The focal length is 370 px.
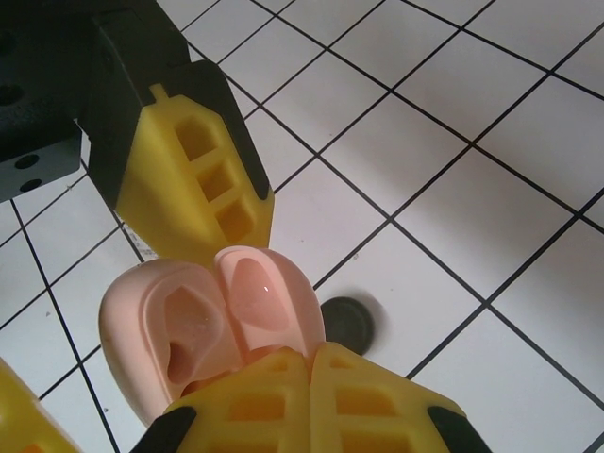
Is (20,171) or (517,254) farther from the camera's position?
(517,254)

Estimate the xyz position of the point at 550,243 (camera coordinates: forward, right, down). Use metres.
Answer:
(0.281, 0.189, 0.010)

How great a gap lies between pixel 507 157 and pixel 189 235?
11.90 inches

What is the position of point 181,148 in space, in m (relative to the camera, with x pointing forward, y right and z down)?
(0.093, -0.030, -0.020)

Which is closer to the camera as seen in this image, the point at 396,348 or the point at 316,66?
the point at 396,348

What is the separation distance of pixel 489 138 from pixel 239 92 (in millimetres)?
270

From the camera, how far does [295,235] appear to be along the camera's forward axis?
34.0 cm

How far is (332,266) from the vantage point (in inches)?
12.55

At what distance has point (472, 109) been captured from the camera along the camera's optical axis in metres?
0.342

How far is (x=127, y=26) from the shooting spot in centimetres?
9.0

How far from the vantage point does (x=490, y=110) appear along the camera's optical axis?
0.336 metres

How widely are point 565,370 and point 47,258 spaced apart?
1.611 ft

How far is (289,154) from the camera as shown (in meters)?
0.376

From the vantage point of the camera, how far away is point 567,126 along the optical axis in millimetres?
311

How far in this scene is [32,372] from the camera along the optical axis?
358 mm

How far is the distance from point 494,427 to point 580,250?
5.61 inches

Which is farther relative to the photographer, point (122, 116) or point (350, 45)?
point (350, 45)
